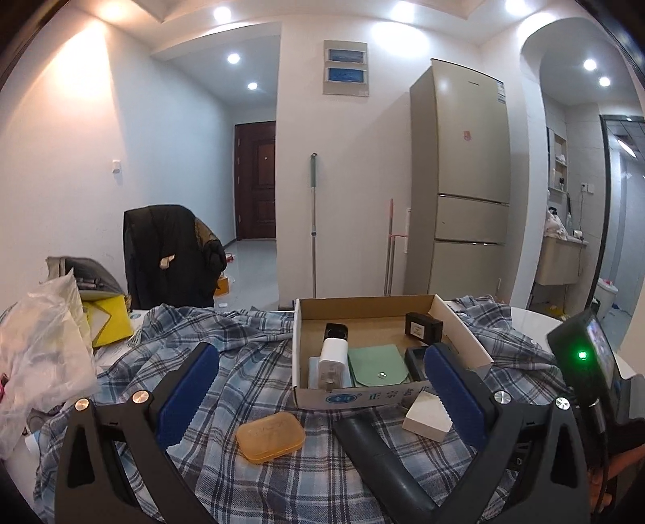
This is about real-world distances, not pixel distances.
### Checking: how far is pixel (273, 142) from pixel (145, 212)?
I get 328.9 centimetres.

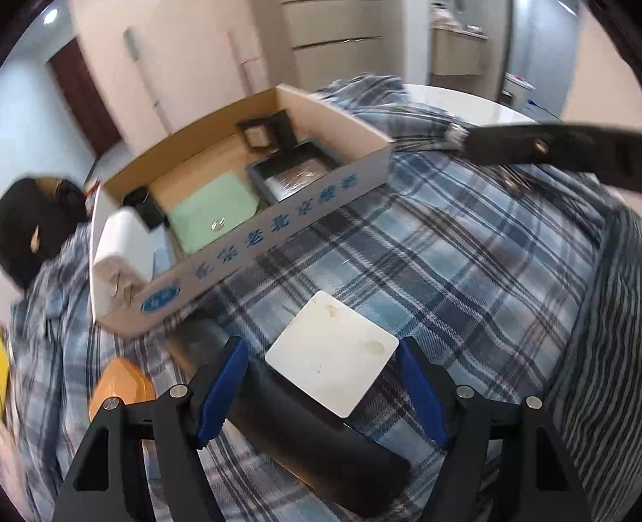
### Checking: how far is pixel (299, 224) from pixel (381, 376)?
I get 10.9 centimetres.

